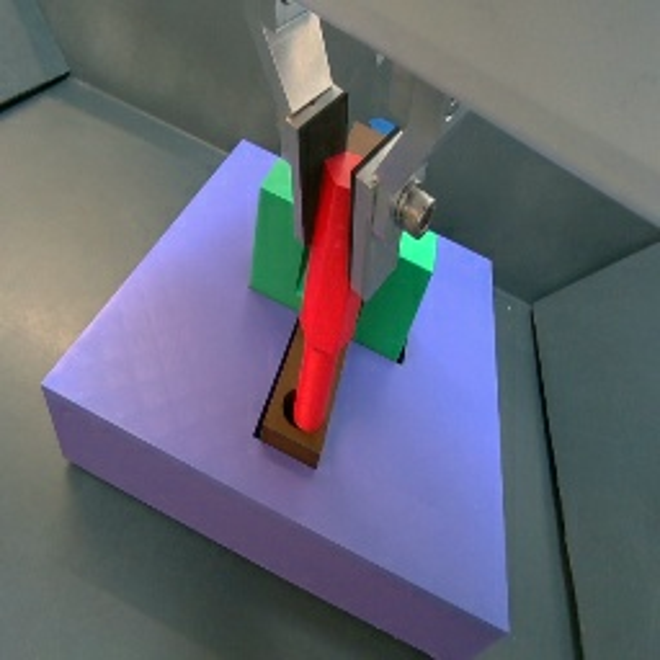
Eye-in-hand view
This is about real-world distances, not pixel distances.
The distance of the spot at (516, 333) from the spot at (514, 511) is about 16 centimetres.
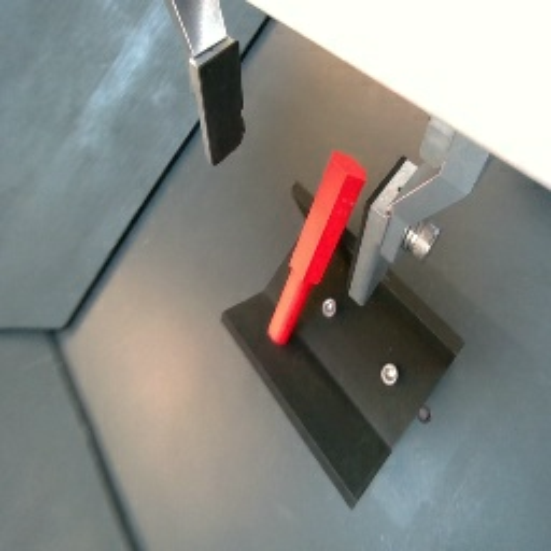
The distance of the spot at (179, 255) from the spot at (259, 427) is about 14 centimetres.
